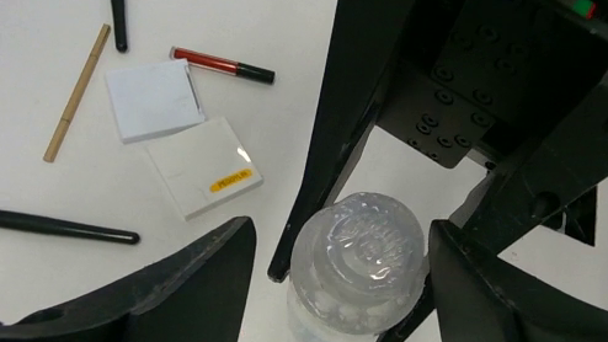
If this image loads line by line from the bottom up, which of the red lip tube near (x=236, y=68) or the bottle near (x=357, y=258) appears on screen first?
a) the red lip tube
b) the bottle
b)
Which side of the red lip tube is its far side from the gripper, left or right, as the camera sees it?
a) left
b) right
a)
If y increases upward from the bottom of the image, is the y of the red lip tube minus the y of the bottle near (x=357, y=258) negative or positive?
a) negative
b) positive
b)
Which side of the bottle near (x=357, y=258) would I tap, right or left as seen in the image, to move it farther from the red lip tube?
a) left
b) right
a)
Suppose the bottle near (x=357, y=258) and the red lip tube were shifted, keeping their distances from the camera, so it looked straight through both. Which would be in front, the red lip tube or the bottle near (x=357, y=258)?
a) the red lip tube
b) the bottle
b)
